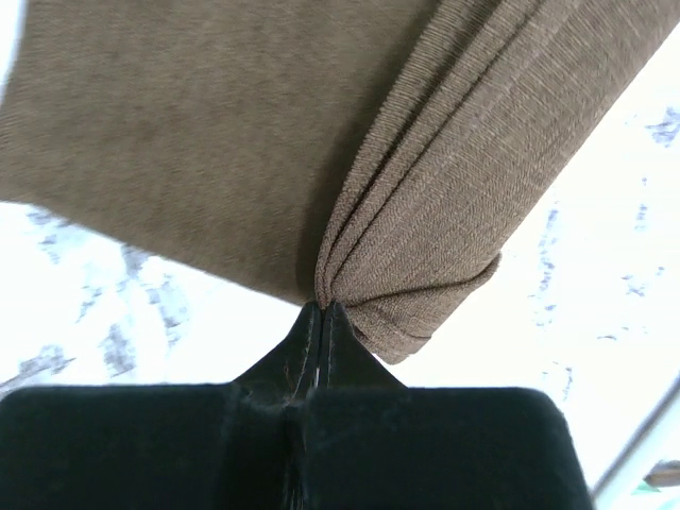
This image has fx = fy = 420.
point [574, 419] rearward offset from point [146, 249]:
11.9 centimeters
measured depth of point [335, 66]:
12.0 centimeters
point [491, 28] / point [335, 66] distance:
4.3 centimeters
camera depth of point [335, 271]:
13.6 centimeters
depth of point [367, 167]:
12.1 centimeters
